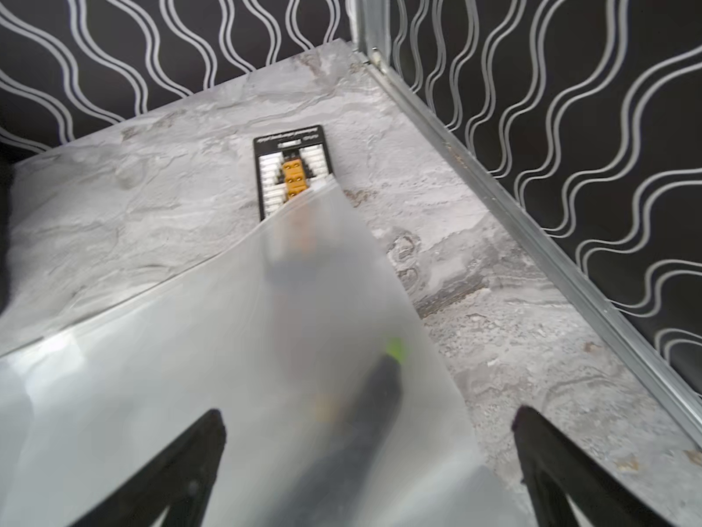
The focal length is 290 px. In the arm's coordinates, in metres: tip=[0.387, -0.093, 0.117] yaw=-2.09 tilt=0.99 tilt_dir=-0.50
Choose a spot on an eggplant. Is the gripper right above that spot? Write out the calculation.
Eggplant: pixel (377, 392)
Spot straight below the gripper: (380, 434)
Error right in the picture ≈ -0.003 m
Error up in the picture ≈ 0.023 m
Picture right, in the arm's axes = (cos(yaw), sin(yaw)) = (cos(-2.09), sin(-2.09)) = (-0.496, -0.868)
Picture up, in the arm's axes = (-sin(yaw), cos(yaw)) = (0.868, -0.496)
Move = error right × picture right + error up × picture up = -0.003 × (-0.496, -0.868) + 0.023 × (0.868, -0.496) = (0.021, -0.009) m
Target = tip + move = (0.387, -0.093) + (0.021, -0.009) = (0.408, -0.102) m
Length of the move = √(0.021² + (-0.009)²) = 0.023 m
Lined up (within 0.02 m)? 0.023 ≥ 0.02, so no
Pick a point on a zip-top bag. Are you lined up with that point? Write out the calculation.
Zip-top bag: pixel (170, 341)
Spot straight below the gripper: (380, 434)
Error right in the picture ≈ -0.157 m
Error up in the picture ≈ 0.055 m
Picture right, in the arm's axes = (cos(yaw), sin(yaw)) = (cos(-2.09), sin(-2.09)) = (-0.496, -0.868)
Picture up, in the arm's axes = (-sin(yaw), cos(yaw)) = (0.868, -0.496)
Move = error right × picture right + error up × picture up = -0.157 × (-0.496, -0.868) + 0.055 × (0.868, -0.496) = (0.126, 0.109) m
Target = tip + move = (0.387, -0.093) + (0.126, 0.109) = (0.513, 0.016) m
Length of the move = √(0.126² + 0.109²) = 0.167 m
Lined up (within 0.02 m)? 0.167 ≥ 0.02, so no
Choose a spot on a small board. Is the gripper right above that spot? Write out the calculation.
Small board: pixel (291, 155)
Spot straight below the gripper: (380, 434)
Error right in the picture ≈ -0.082 m
Error up in the picture ≈ 0.209 m
Picture right, in the arm's axes = (cos(yaw), sin(yaw)) = (cos(-2.09), sin(-2.09)) = (-0.496, -0.868)
Picture up, in the arm's axes = (-sin(yaw), cos(yaw)) = (0.868, -0.496)
Move = error right × picture right + error up × picture up = -0.082 × (-0.496, -0.868) + 0.209 × (0.868, -0.496) = (0.222, -0.032) m
Target = tip + move = (0.387, -0.093) + (0.222, -0.032) = (0.609, -0.125) m
Length of the move = √(0.222² + (-0.032)²) = 0.224 m
Lined up (within 0.02 m)? 0.224 ≥ 0.02, so no
